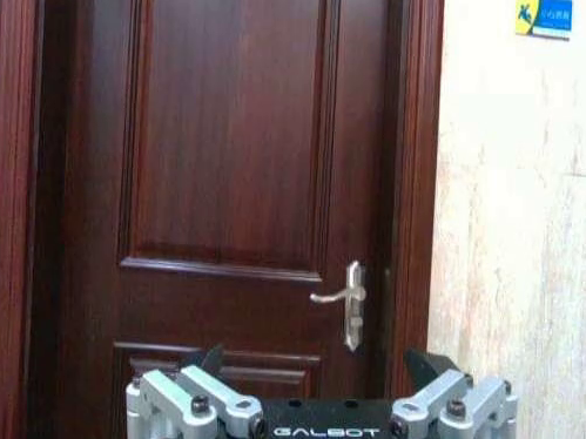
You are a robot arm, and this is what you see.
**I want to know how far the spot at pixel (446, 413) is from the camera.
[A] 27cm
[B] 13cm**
[B] 13cm

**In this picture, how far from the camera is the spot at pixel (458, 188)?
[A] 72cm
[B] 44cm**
[A] 72cm

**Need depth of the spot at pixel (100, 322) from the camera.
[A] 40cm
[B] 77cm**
[B] 77cm

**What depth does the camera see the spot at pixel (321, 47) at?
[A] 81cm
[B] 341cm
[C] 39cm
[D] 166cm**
[A] 81cm

